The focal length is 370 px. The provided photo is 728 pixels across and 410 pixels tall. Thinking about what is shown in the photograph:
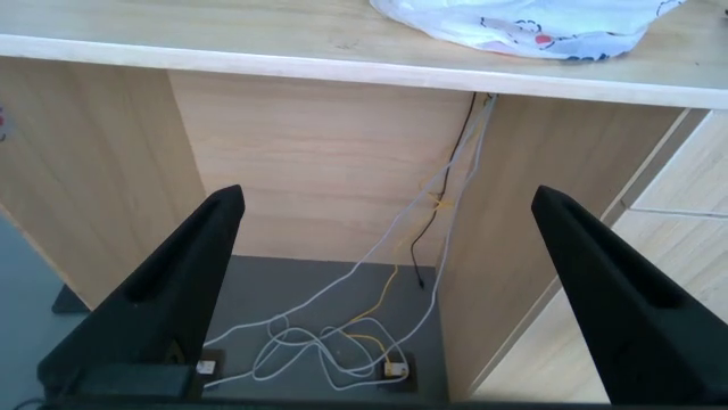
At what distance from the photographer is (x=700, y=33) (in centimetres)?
39.4

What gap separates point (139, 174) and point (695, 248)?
953 mm

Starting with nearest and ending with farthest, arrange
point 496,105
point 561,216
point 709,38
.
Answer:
point 561,216
point 709,38
point 496,105

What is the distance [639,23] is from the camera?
13.52 inches

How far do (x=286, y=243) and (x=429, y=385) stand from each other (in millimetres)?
609

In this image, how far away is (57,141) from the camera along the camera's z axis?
0.549m

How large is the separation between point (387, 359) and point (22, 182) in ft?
2.968

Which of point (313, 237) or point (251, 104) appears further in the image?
point (313, 237)

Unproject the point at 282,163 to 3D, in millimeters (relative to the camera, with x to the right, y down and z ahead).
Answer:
(-210, -141, 990)

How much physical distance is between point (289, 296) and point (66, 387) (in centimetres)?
115.3

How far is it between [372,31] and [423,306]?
969 millimetres

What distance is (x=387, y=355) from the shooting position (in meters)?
1.096

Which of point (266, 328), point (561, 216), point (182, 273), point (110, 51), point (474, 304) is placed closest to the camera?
point (182, 273)

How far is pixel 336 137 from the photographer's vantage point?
0.922 m

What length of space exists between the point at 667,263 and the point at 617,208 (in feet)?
0.624

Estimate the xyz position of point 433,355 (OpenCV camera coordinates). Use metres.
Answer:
(0.210, 0.407, 1.110)

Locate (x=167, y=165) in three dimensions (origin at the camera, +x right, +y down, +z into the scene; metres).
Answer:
(-0.445, -0.119, 0.858)

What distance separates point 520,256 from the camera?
669 mm

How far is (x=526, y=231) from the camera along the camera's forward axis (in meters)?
0.648

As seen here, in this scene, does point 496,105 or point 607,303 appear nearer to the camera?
point 607,303

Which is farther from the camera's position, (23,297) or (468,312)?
(23,297)

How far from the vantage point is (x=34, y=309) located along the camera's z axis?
1114 mm

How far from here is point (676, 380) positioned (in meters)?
0.071
